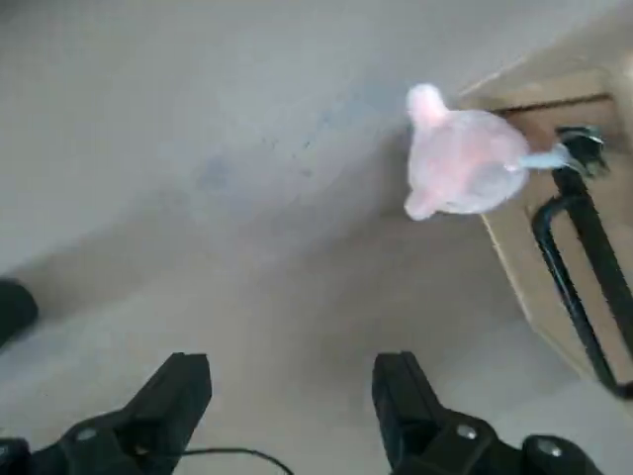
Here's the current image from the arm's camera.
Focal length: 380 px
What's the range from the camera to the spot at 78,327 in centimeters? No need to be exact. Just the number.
56
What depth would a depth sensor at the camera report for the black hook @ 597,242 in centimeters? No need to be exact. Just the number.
24
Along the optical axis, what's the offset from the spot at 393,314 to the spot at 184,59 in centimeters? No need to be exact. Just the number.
-8
